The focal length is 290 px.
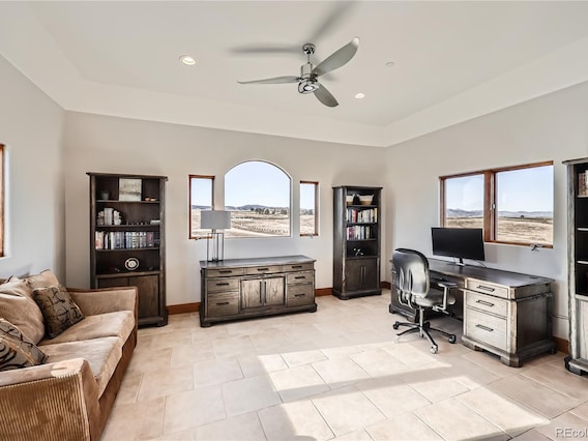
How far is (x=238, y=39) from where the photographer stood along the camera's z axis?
281cm

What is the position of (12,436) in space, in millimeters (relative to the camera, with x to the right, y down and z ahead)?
(-1373, 1054, 1386)

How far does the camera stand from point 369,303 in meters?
4.69

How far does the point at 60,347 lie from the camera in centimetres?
207

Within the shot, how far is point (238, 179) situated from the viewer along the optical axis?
4565 mm

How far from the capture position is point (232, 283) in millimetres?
3897

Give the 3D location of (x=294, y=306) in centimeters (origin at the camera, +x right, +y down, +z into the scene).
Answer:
(1, 128, 424)

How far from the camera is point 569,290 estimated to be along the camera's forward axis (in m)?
2.74

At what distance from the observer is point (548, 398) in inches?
90.2

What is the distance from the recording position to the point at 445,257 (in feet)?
14.0

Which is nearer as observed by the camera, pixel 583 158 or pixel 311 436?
pixel 311 436

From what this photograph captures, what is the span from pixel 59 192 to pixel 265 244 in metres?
2.82

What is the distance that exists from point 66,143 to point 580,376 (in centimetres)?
609

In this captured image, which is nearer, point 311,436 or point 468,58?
point 311,436

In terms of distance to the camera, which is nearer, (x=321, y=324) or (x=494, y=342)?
(x=494, y=342)

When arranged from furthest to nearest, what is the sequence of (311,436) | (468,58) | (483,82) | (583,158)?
(483,82) → (468,58) → (583,158) → (311,436)

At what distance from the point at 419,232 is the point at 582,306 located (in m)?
2.39

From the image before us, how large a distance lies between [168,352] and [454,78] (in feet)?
15.3

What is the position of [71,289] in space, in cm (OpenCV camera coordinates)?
(-230, 71, 294)

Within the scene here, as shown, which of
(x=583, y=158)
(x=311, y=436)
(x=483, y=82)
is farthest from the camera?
(x=483, y=82)

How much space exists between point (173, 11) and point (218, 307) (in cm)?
325

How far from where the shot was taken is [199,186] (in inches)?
171

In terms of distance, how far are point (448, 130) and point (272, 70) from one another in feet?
9.31
